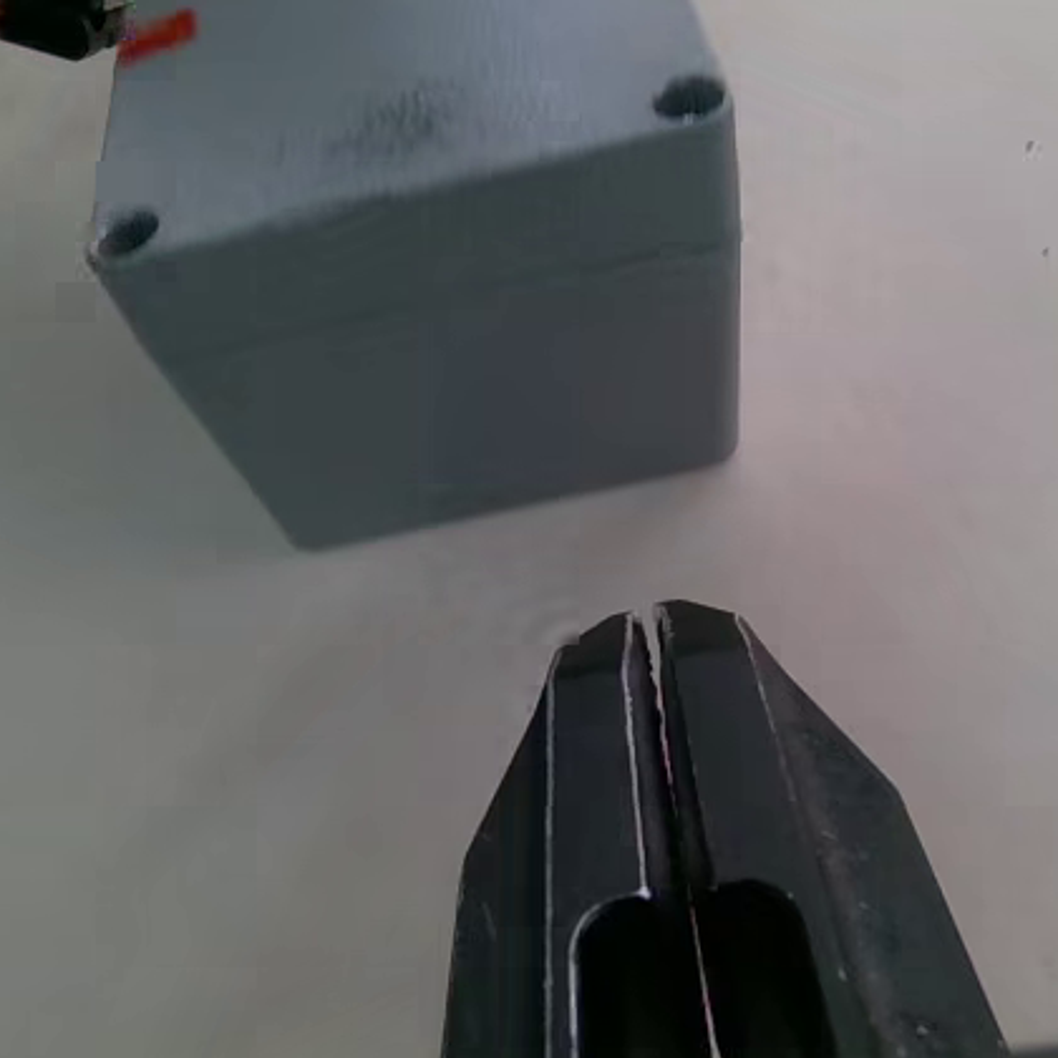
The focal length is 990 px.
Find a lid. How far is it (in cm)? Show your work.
Position in the image: (404, 114)
Opposite edges: (99, 177), (734, 177)
Apparent size = 734 - 99 = 635 px
Real size: about 6.7 cm
Distance = focal length * real size / apparent size = 990 * 6.7 / 635 = 10.4 cm
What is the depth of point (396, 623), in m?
0.13
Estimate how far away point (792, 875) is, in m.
0.06
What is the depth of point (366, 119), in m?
0.10
